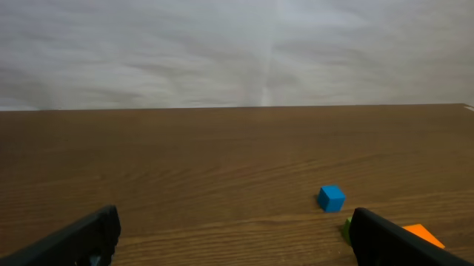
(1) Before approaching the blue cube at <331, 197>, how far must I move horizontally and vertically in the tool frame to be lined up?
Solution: The alignment correction needed for the blue cube at <331, 197> in the gripper's own frame is 12.8 centimeters to the right and 15.8 centimeters down.
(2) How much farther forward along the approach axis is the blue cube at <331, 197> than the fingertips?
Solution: Roughly 20.0 centimeters ahead of the tips.
